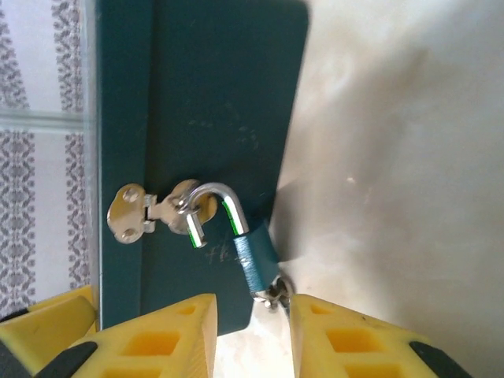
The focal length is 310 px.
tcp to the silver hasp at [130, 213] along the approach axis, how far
2.8 cm
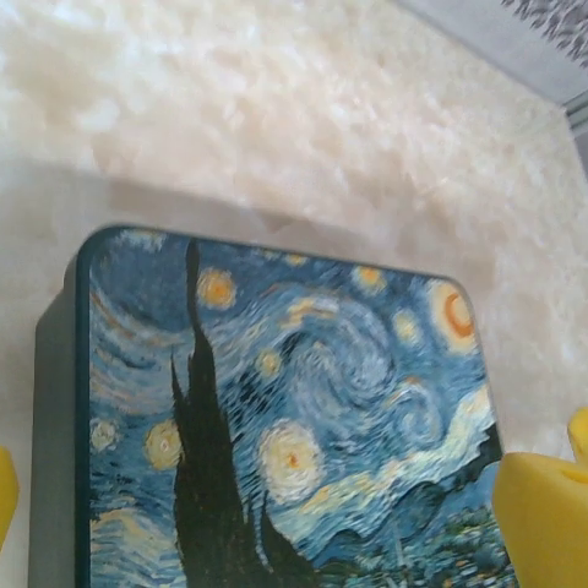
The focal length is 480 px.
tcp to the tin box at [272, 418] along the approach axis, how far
4.3 cm
